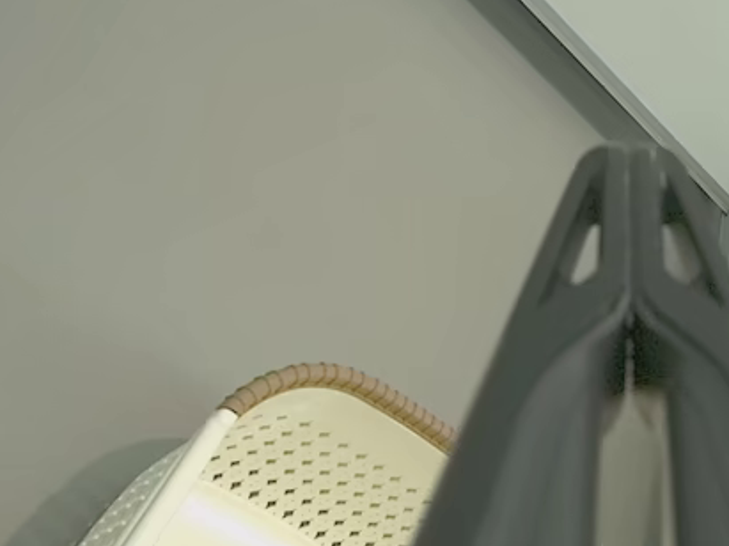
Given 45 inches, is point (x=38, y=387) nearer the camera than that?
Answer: yes
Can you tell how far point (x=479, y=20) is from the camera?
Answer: 34.7 inches
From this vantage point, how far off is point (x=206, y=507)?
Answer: 21.9 inches
